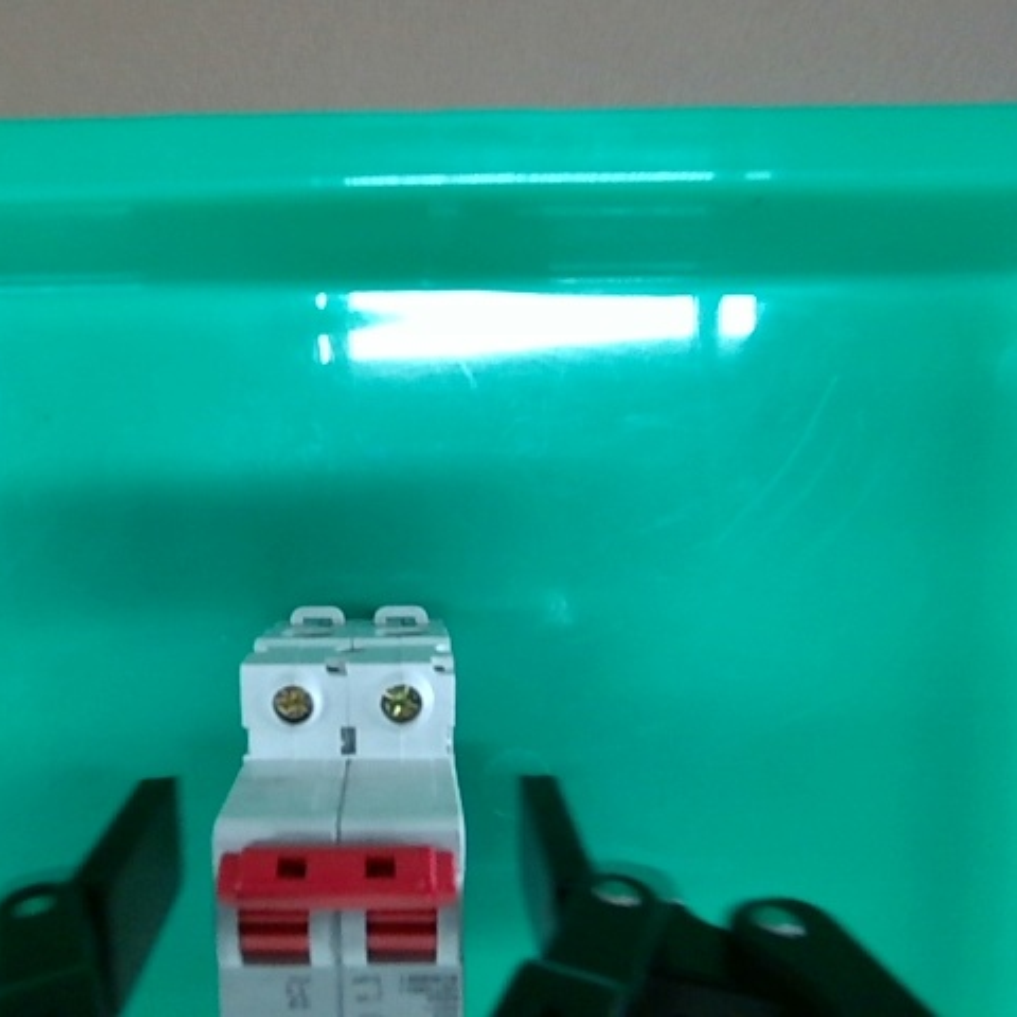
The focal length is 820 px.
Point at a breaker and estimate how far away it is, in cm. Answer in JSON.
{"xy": [344, 827], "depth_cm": 12.2}
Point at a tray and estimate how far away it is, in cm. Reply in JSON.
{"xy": [354, 189], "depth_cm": 14.3}
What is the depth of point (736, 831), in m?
0.179
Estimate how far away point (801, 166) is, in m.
0.140
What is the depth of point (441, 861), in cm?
11.9
